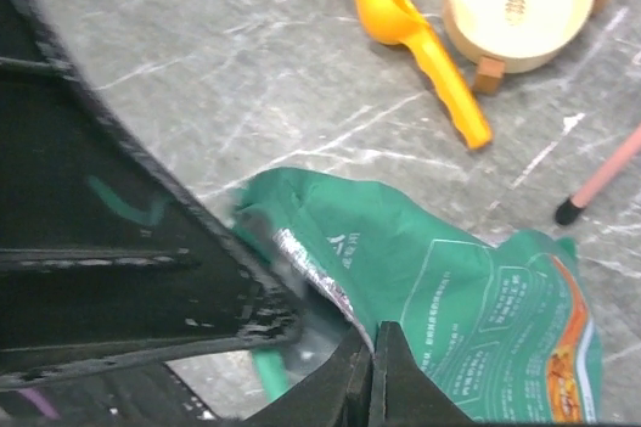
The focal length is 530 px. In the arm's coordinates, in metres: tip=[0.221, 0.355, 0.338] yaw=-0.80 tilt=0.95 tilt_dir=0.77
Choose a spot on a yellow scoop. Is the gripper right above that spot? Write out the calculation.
Yellow scoop: pixel (420, 34)
Spot straight below the gripper: (394, 313)
Error right in the picture ≈ 0.023 m
Error up in the picture ≈ 0.240 m
Picture right, in the arm's axes = (cos(yaw), sin(yaw)) = (cos(-0.80), sin(-0.80)) = (0.697, -0.717)
Picture up, in the arm's axes = (-sin(yaw), cos(yaw)) = (0.717, 0.697)
Move = error right × picture right + error up × picture up = 0.023 × (0.697, -0.717) + 0.240 × (0.717, 0.697) = (0.188, 0.151) m
Target = tip + move = (0.221, 0.355) + (0.188, 0.151) = (0.409, 0.506) m
Length of the move = √(0.188² + 0.151²) = 0.241 m
Lined up (within 0.02 m)? 0.241 ≥ 0.02, so no
